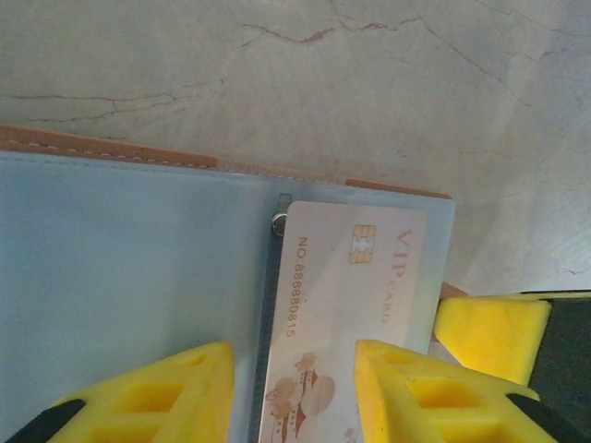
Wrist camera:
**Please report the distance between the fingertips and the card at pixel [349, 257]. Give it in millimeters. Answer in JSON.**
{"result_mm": 31}

